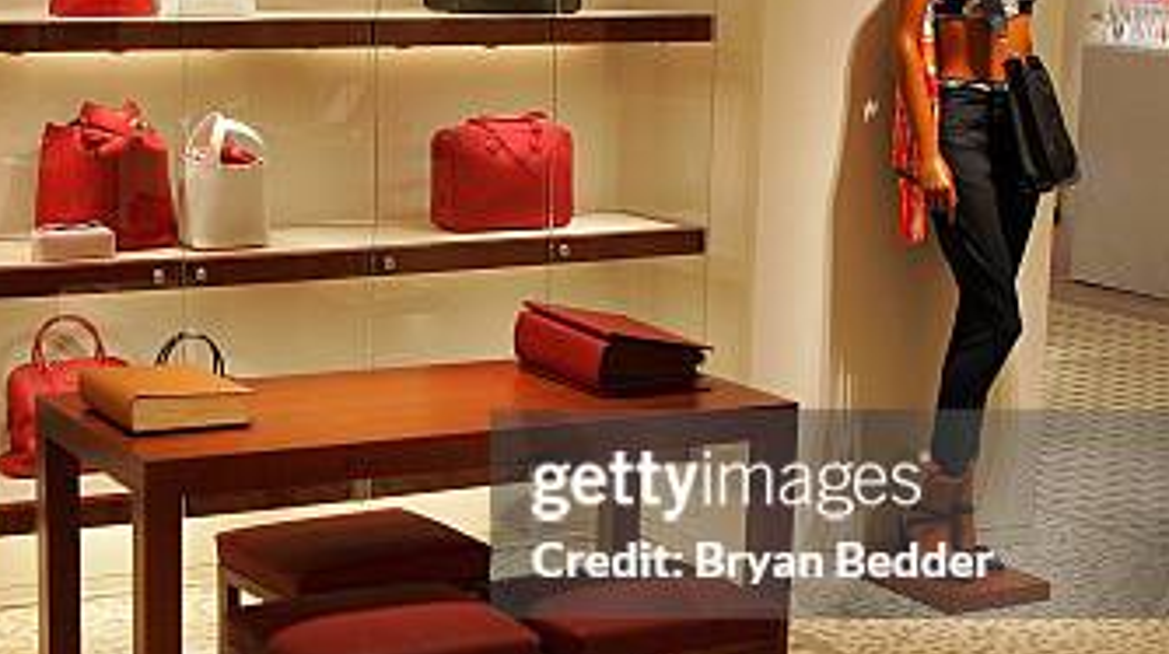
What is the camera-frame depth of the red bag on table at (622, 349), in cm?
391.8
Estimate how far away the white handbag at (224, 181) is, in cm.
518.8
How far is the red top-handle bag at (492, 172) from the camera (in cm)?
548.4
